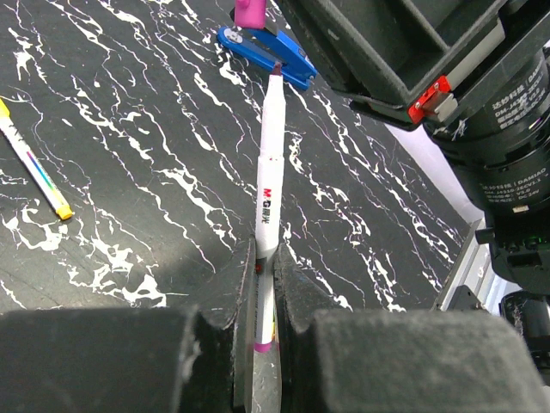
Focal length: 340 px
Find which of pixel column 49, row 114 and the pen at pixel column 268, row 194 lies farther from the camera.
It's pixel column 49, row 114.

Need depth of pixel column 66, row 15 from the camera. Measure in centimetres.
Looks like 36.5 cm.

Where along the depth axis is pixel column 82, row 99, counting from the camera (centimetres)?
That's 32.9 cm.

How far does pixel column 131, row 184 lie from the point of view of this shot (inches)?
Pixel column 131, row 184 sits about 12.4 in away.

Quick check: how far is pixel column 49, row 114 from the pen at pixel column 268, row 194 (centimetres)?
The distance is about 28.1 cm.

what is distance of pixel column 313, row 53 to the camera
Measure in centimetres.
15.4 cm, roughly.

